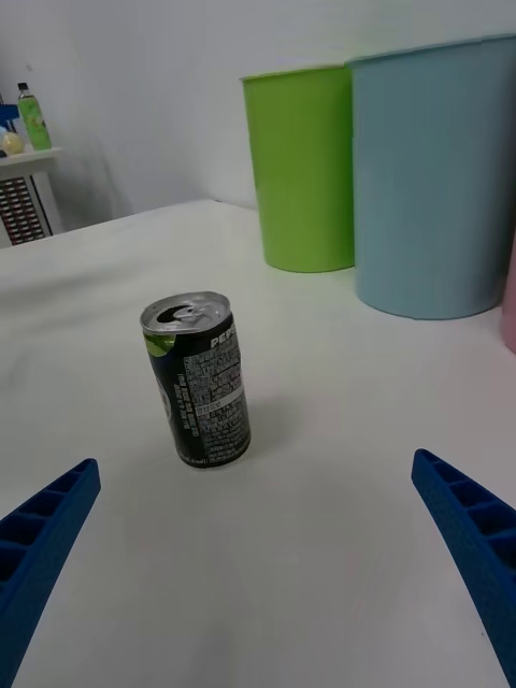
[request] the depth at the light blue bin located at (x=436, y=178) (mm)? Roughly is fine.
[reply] 336
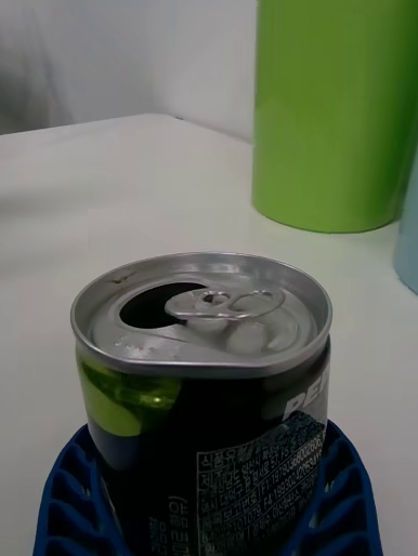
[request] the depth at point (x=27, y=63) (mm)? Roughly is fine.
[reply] 1451
